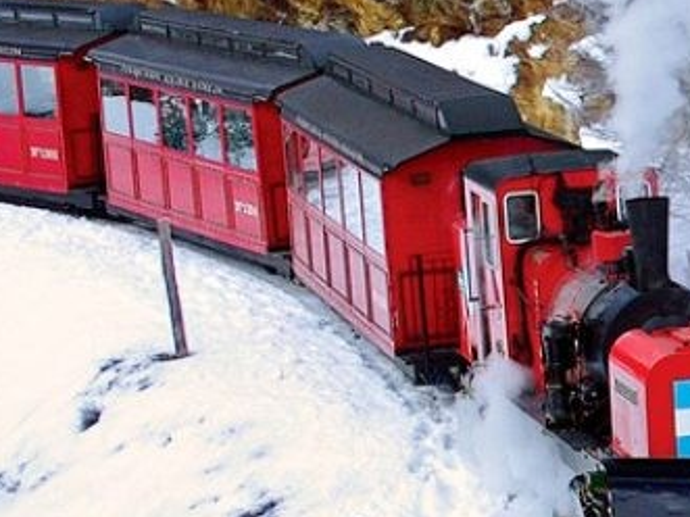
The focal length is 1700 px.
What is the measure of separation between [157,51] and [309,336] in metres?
5.43

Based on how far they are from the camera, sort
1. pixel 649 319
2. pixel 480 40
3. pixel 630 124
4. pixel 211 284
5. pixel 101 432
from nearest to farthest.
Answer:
pixel 649 319, pixel 630 124, pixel 101 432, pixel 211 284, pixel 480 40

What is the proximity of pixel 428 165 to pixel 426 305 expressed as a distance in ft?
3.82

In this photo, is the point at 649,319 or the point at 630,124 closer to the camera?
the point at 649,319

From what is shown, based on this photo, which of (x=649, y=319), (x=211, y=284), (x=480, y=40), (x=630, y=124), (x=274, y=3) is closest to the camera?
(x=649, y=319)

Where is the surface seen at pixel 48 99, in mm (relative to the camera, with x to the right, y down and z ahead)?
(-3696, -2027, 22202)

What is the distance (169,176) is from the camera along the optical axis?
19780 mm

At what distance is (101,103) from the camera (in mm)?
21545

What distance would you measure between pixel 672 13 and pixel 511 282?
283 cm

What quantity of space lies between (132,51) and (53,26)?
9.05 ft

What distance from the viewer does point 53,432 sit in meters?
15.9

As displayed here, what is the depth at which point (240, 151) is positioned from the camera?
18026 mm

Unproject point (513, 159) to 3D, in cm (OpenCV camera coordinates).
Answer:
(121, -71, 1220)

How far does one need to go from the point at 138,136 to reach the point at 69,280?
207 cm

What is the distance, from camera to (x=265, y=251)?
17.9m

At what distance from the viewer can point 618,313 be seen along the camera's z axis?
10.7m

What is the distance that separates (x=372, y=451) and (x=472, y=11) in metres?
11.6

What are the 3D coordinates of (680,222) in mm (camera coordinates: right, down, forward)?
(3363, -358, 16894)

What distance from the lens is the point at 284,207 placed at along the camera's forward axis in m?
17.8

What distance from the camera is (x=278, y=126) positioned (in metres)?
17.5

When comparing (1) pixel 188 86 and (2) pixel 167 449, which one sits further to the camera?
(1) pixel 188 86

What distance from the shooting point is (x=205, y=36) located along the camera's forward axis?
66.3ft

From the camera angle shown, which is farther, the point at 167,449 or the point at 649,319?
the point at 167,449
